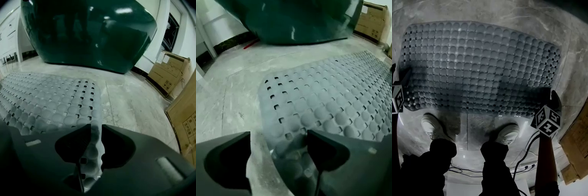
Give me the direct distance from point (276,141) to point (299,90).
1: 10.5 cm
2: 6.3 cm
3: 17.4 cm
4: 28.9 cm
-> 1
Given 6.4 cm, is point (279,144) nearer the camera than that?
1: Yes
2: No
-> 2
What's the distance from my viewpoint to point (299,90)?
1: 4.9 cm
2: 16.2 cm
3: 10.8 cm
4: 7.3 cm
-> 2
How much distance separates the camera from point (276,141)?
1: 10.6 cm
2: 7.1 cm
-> 1
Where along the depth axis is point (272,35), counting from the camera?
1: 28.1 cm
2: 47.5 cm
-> 1
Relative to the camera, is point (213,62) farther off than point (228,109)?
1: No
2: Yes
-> 2
